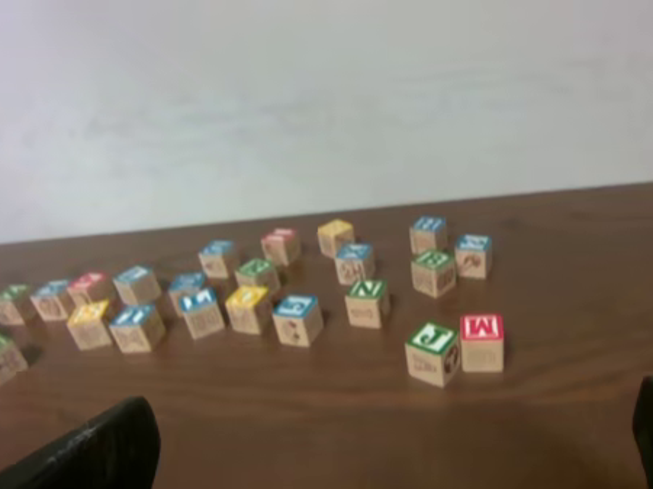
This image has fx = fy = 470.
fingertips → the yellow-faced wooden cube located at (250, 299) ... 13 inches
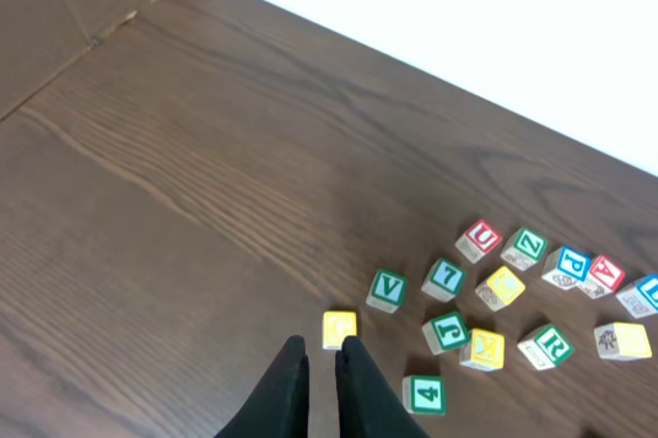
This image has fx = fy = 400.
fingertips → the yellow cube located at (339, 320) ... 11 inches
